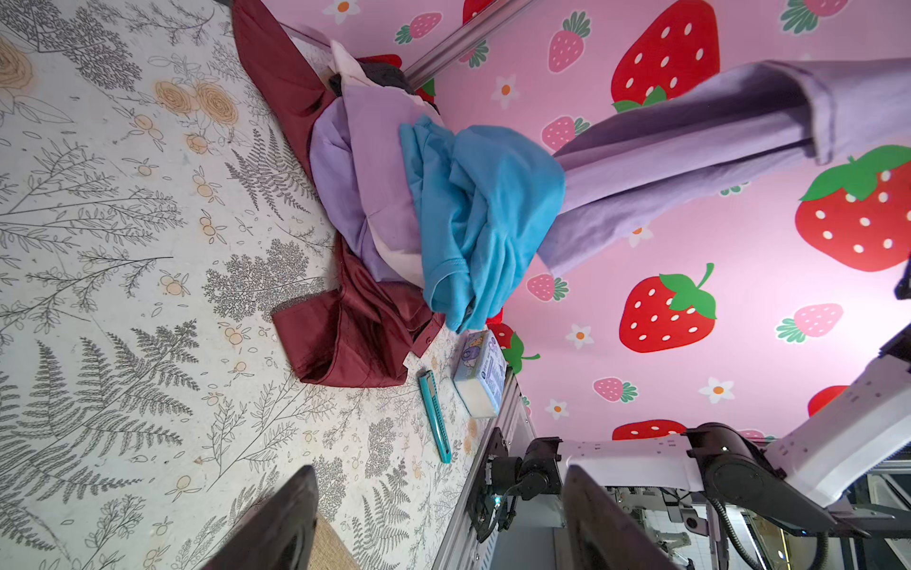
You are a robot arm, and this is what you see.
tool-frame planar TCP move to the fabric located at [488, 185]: 4.7 cm right and 3.8 cm up
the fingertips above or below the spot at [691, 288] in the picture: below
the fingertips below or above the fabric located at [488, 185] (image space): below
